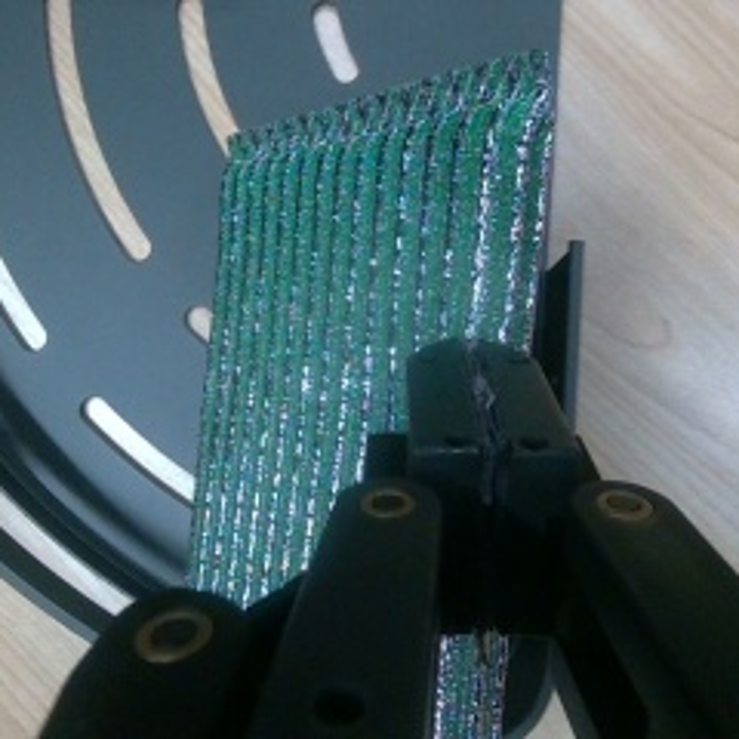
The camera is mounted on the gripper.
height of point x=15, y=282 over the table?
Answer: 0 mm
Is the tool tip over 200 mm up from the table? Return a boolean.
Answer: false
